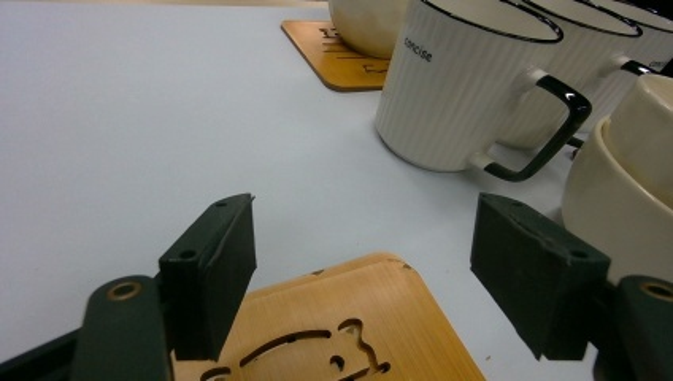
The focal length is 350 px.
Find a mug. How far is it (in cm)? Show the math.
Position in the image: (475, 46)
Edges: (391, 64), (586, 117)
Span in the image = √((586 - 391)² + (117 - 64)²) = 202 px
Physical span ≈ 11.0 cm
Depth = focal length · physical span / span in the image = 350 · 11.0 / 202 = 19.1 cm
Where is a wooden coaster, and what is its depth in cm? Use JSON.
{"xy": [351, 72], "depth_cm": 31.1}
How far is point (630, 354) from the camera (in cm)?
5.5
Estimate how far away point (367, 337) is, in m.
0.138
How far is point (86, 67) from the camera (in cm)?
24.7
